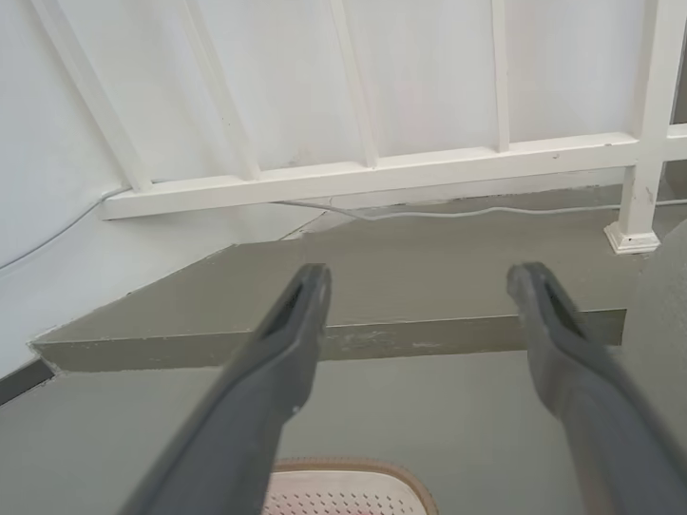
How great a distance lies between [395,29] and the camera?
0.800 metres

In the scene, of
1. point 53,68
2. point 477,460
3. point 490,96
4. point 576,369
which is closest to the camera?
point 576,369

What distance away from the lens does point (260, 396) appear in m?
0.076

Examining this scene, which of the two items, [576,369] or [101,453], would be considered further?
[101,453]

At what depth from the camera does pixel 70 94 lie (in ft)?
2.404

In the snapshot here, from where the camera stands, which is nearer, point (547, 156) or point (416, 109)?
point (547, 156)

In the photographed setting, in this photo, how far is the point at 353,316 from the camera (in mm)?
718

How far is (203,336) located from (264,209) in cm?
31.4

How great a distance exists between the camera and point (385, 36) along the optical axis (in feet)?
2.660

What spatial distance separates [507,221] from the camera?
2.693ft

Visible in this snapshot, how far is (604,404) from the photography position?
0.227 feet

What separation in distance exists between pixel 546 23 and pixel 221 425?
877mm

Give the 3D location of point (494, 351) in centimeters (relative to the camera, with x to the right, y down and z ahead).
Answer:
(22.7, 14.0, 67.9)

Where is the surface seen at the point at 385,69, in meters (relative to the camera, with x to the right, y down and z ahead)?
(0.079, -0.350, 0.847)

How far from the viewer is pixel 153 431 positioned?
2.423 feet

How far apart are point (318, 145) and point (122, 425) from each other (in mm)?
600

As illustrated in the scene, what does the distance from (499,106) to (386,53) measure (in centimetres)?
31.1

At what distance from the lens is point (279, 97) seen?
35.96 inches

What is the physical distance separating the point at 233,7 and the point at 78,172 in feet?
1.222

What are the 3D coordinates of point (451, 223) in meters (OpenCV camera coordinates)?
(0.205, -0.064, 0.857)

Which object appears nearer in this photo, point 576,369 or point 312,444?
point 576,369

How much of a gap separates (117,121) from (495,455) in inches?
28.13

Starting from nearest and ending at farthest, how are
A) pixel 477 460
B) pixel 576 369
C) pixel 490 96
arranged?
pixel 576 369 < pixel 477 460 < pixel 490 96
